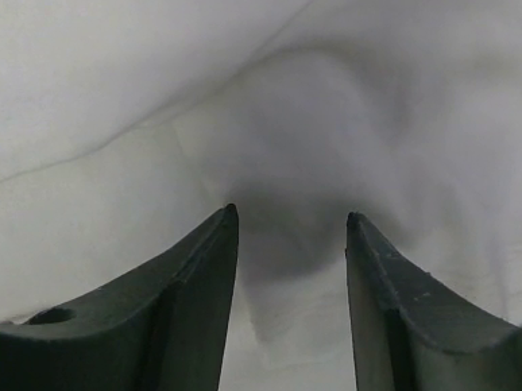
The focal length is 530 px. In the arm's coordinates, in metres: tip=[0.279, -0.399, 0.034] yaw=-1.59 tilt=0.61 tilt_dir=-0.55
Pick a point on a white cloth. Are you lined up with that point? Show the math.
White cloth: at (466, 38)
Going straight down, the gripper lands at: (280, 205)
Offset right in the picture ≈ 0.061 m
Offset up in the picture ≈ 0.046 m
Picture right, in the arm's axes = (cos(yaw), sin(yaw)) = (cos(-1.59), sin(-1.59)) = (-0.019, -1.000)
Picture up, in the arm's axes = (-sin(yaw), cos(yaw)) = (1.000, -0.019)
Move = offset right × picture right + offset up × picture up = 0.061 × (-0.019, -1.000) + 0.046 × (1.000, -0.019) = (0.045, -0.062) m
Goal = tip + move = (0.279, -0.399) + (0.045, -0.062) = (0.324, -0.461) m
Length of the move = √(0.045² + (-0.062)²) = 0.077 m
Lined up (within 0.02 m)? 0.077 ≥ 0.02, so no
